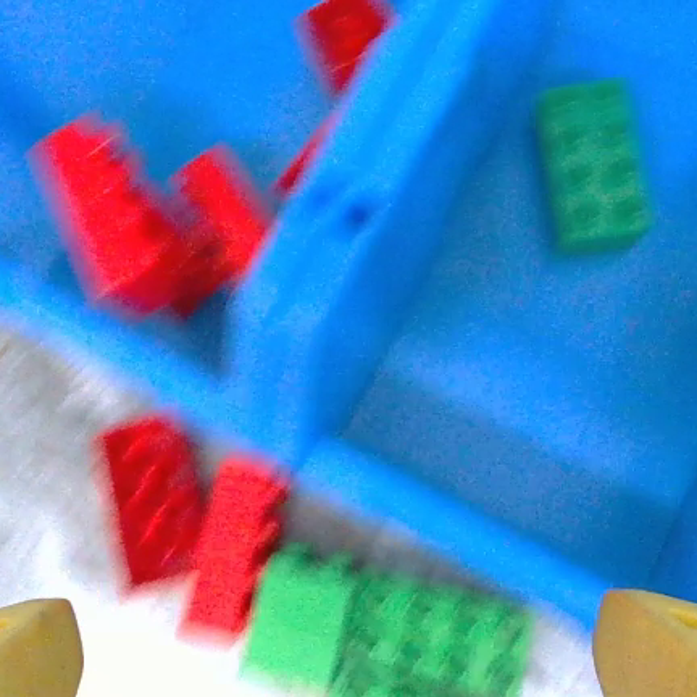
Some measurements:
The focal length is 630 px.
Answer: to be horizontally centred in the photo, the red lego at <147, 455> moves right.
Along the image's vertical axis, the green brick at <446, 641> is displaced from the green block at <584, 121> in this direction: down.
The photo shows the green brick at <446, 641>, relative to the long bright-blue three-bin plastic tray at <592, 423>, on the left.
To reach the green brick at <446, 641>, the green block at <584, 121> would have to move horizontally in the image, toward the left.
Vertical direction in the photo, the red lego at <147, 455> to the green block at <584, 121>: up.
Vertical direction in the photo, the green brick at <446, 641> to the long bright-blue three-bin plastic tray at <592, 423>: up.
